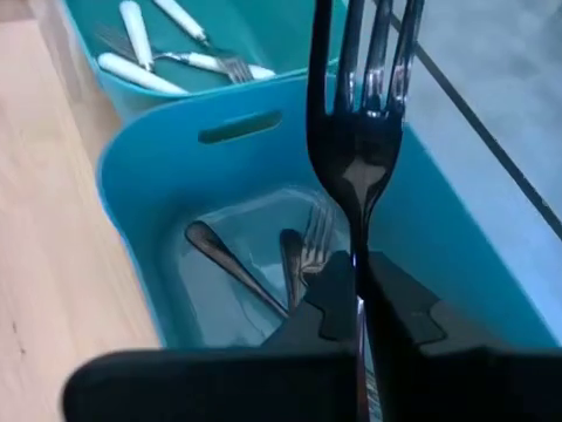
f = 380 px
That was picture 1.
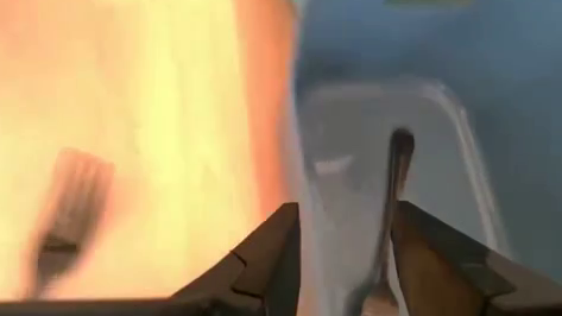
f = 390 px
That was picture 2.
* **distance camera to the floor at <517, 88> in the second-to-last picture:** 179cm
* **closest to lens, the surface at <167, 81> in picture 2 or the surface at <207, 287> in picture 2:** The surface at <207, 287> in picture 2
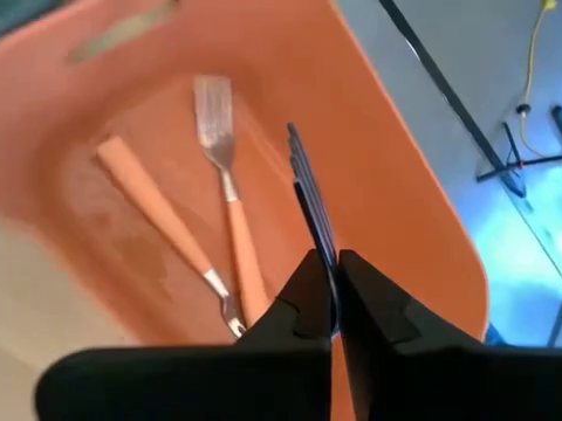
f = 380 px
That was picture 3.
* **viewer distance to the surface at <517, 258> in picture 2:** 27cm
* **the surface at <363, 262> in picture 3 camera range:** 10cm
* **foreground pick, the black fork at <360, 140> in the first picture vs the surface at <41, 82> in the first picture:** The black fork at <360, 140> in the first picture
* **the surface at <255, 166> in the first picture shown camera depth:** 29cm
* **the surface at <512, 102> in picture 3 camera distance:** 183cm
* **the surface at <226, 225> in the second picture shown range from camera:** 23cm
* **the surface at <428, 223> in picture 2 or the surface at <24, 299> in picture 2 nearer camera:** The surface at <428, 223> in picture 2
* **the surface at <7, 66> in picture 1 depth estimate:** 34cm
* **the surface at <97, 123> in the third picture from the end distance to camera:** 33cm
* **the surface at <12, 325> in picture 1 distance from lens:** 26cm
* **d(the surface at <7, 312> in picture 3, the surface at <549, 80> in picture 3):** 252cm
